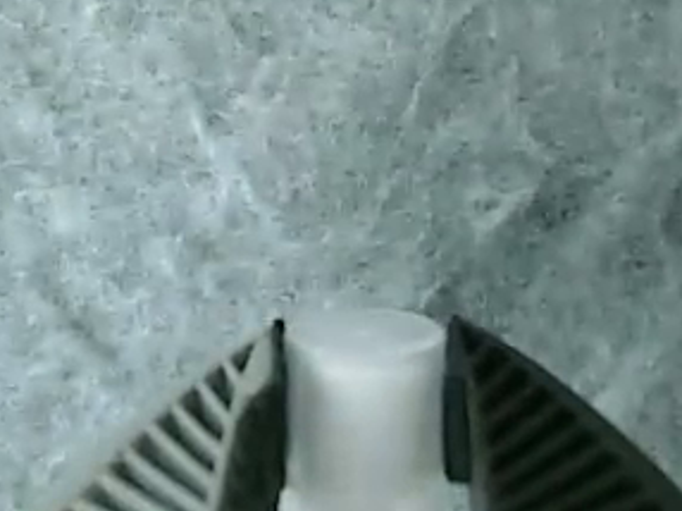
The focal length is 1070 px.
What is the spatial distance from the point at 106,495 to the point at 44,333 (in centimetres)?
10.5

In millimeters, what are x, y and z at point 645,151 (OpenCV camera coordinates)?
(55, -19, 189)

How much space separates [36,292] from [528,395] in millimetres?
115

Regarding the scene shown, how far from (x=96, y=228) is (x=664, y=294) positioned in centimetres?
10.4

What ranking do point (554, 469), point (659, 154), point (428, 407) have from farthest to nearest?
point (659, 154), point (428, 407), point (554, 469)

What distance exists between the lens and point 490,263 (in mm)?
191

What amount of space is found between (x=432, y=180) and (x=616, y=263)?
0.119 ft

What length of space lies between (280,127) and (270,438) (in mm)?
89

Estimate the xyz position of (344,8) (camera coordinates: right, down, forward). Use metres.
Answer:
(0.001, -0.046, 0.201)

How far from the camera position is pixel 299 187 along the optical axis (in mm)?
198

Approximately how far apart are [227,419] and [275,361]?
1.4cm

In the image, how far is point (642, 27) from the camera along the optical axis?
0.19 meters

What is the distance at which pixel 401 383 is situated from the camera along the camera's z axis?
0.13 meters

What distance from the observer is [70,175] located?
0.674ft

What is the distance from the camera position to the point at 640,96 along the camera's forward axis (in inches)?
7.49

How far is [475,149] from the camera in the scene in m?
0.19

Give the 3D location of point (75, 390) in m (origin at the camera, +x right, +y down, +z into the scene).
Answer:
(-0.048, 0.024, 0.201)

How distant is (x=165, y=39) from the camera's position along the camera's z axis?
8.09 inches

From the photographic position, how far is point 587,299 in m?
0.19

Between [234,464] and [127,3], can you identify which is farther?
[127,3]

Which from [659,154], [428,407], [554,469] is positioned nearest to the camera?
[554,469]

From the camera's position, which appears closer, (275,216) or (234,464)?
(234,464)

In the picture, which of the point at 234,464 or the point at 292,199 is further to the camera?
the point at 292,199
